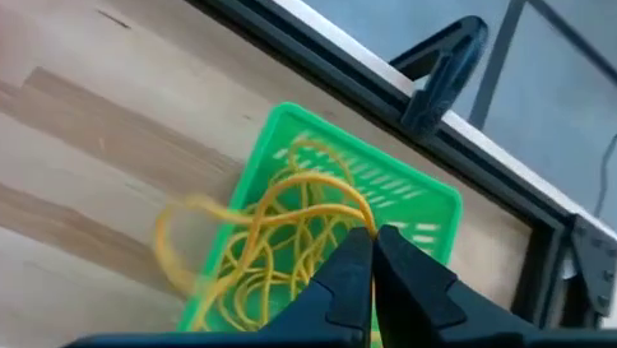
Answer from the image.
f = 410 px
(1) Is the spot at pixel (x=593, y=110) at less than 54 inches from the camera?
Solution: nope
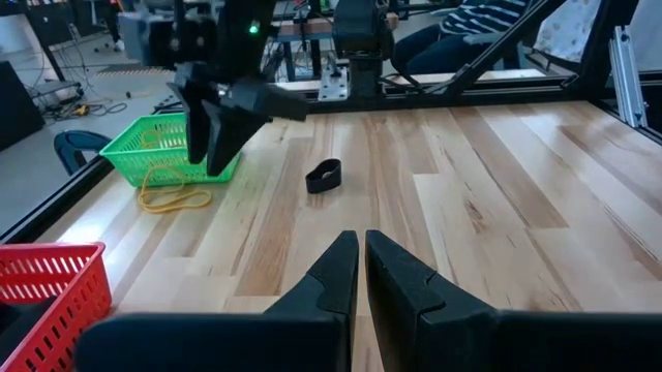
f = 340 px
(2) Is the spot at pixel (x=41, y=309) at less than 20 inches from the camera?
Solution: yep
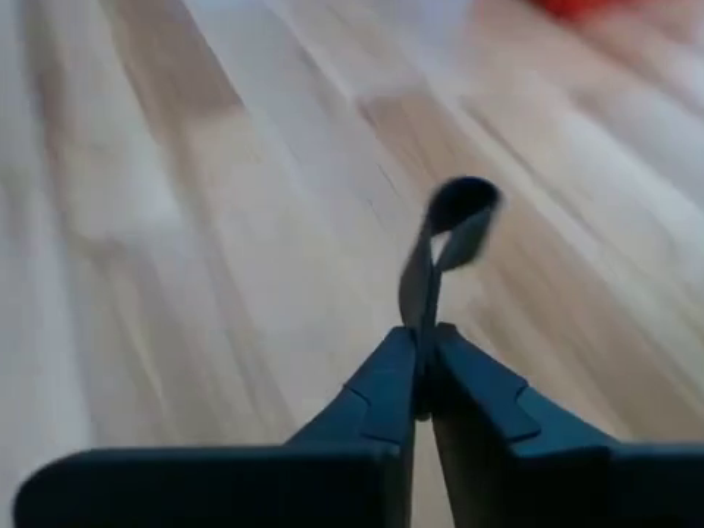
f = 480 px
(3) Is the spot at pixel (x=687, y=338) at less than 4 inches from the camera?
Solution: nope
